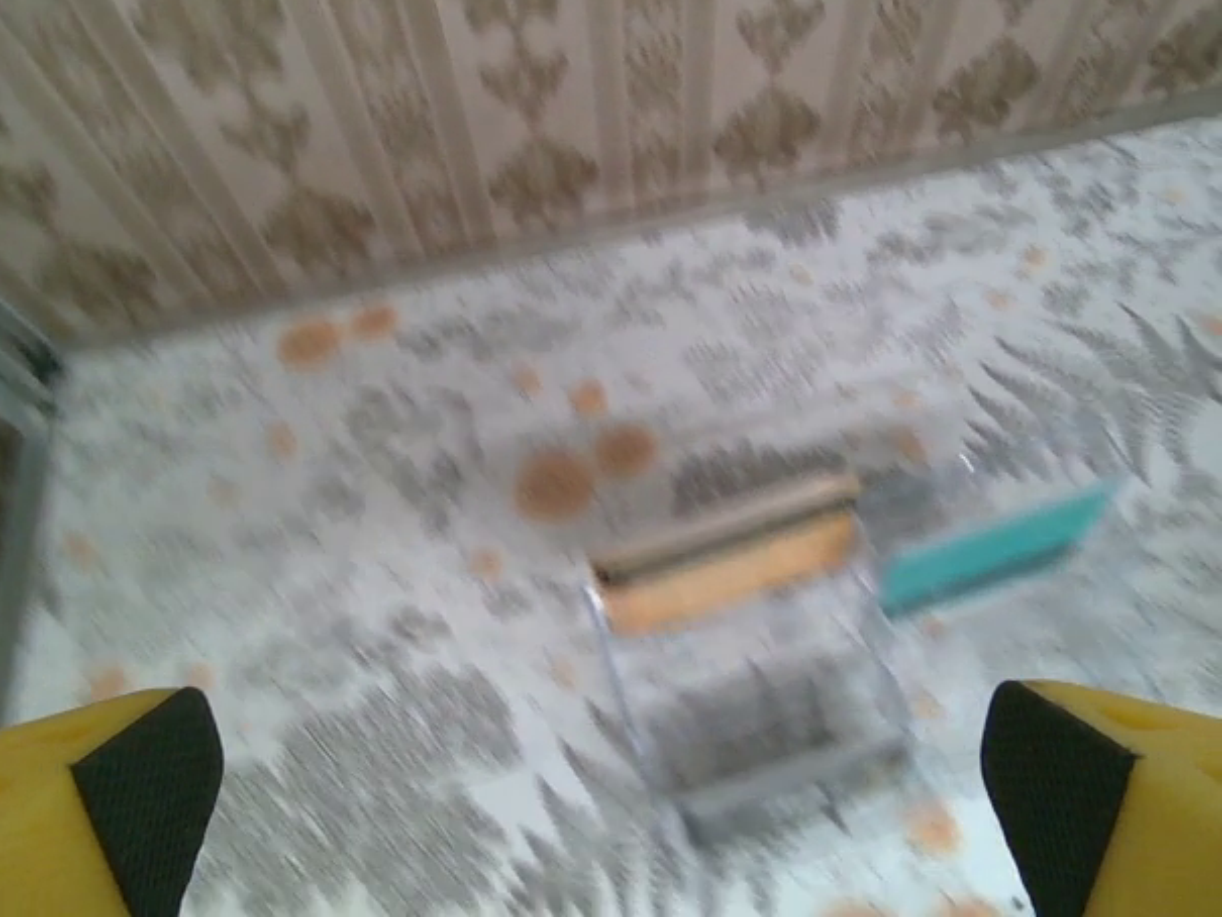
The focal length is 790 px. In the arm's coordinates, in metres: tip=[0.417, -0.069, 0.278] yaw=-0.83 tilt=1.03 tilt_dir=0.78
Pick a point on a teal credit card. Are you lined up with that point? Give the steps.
Teal credit card: at (928, 574)
Where the gripper would land if lowered straight down: (646, 872)
Offset right in the picture ≈ 0.109 m
Offset up in the picture ≈ 0.088 m
Picture right, in the arm's axes = (cos(yaw), sin(yaw)) = (cos(-0.83), sin(-0.83)) = (0.675, -0.738)
Picture up, in the arm's axes = (-sin(yaw), cos(yaw)) = (0.738, 0.675)
Move = offset right × picture right + offset up × picture up = 0.109 × (0.675, -0.738) + 0.088 × (0.738, 0.675) = (0.139, -0.021) m
New position = tip + move = (0.417, -0.069) + (0.139, -0.021) = (0.556, -0.090) m
Distance to move = √(0.139² + (-0.021)²) = 0.141 m
Lined up (within 0.02 m)? 0.141 ≥ 0.02, so no
